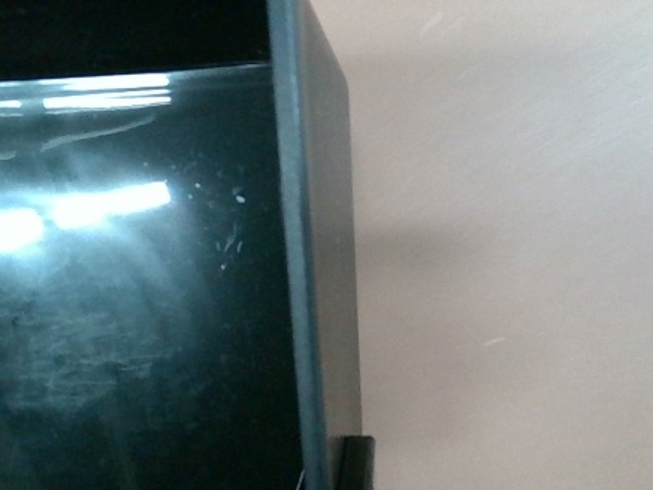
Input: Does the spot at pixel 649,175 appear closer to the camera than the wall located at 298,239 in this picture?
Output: Nope.
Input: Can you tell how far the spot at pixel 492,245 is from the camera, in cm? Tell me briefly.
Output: Approximately 27.5cm.
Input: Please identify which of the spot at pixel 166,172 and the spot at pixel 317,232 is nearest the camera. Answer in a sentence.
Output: Pretty sure it's the spot at pixel 317,232.
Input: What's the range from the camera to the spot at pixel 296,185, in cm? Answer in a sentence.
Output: It's roughly 8.7cm from the lens.
